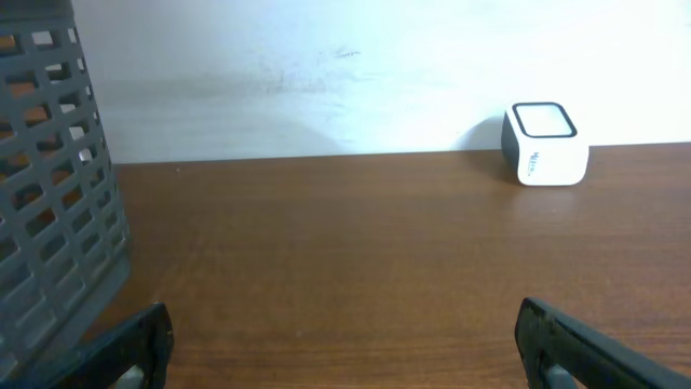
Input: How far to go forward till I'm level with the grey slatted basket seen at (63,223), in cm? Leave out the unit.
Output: 16.9
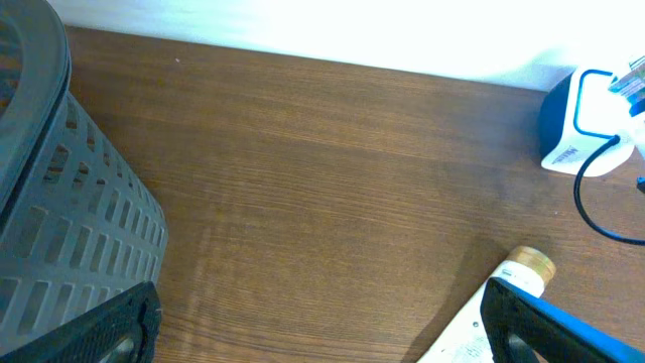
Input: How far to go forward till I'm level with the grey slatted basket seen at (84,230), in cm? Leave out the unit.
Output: 11.4
